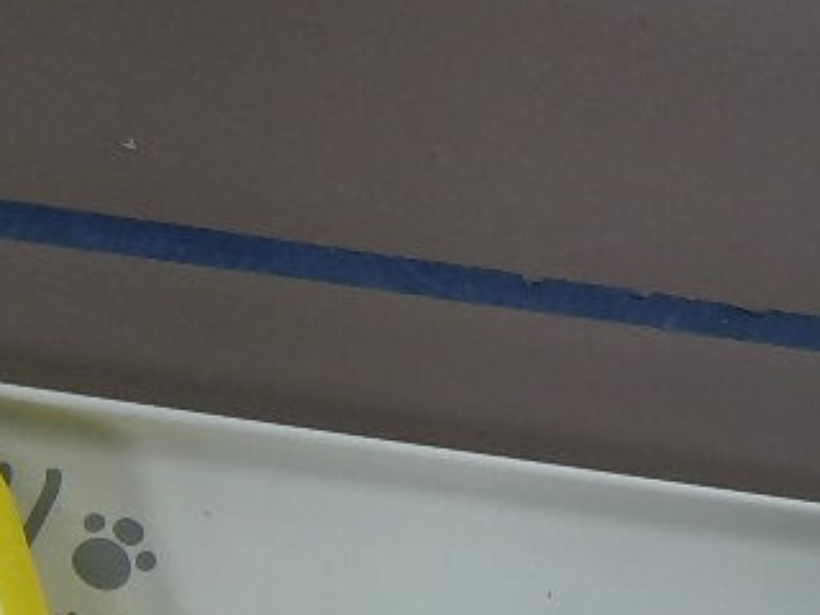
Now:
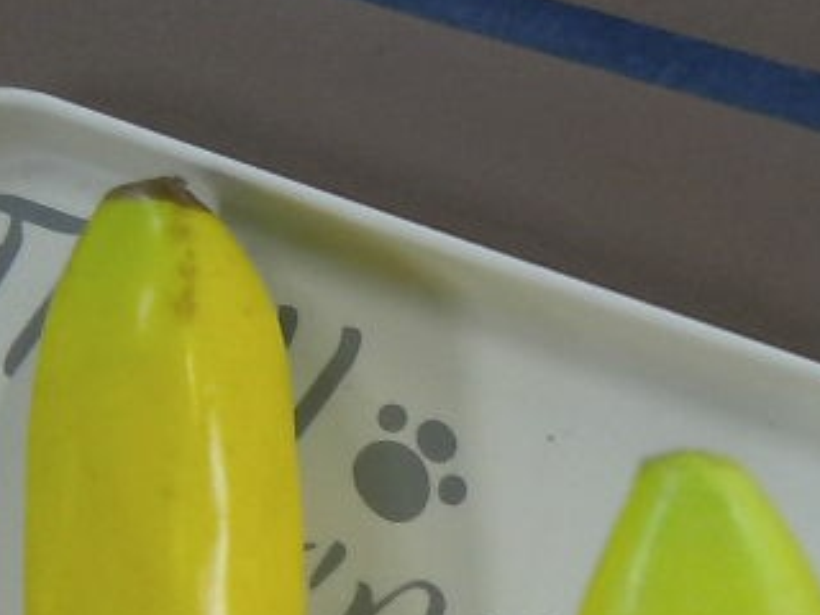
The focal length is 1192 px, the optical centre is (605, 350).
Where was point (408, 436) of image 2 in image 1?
[108, 532]
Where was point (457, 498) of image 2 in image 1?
[150, 565]
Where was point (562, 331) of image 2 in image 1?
[202, 444]
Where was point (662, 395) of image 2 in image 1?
[276, 472]
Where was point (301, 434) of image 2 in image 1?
[31, 546]
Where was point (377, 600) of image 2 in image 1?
out of view
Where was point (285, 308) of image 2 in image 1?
[2, 464]
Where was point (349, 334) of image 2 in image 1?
[52, 473]
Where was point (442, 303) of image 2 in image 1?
[114, 440]
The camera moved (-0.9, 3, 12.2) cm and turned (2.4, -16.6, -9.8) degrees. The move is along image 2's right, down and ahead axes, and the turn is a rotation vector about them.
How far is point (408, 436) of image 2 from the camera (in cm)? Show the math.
Match in image 1: (108, 532)
Lens distortion: small
Without the rotation = (108, 532) rotated by (-2.4, 16.6, 9.8) degrees = (450, 515)
Parallax in y = 515 - 436 = 79 px
Pixels from centre = 515 - 350 = 165 px
Depth = (focal length × move down - pixels from centre × move ahead) / parallax = (1192 × 3 - 165 × 12.2) / 79 = (3576 - 2013) / 79 = 1563 / 79 = 19.8 cm
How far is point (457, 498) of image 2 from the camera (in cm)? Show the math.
Match in image 1: (150, 565)
Lens distortion: small
Without the rotation = (150, 565) rotated by (-2.4, 16.6, 9.8) degrees = (481, 553)
Parallax in y = 553 - 498 = 55 px
Pixels from centre = 553 - 350 = 203 px
Depth = (focal length × move down - pixels from centre × move ahead) / parallax = (1192 × 3 - 203 × 12.2) / 55 = (3576 - 2476.6) / 55 = 1099.4 / 55 = 20.0 cm
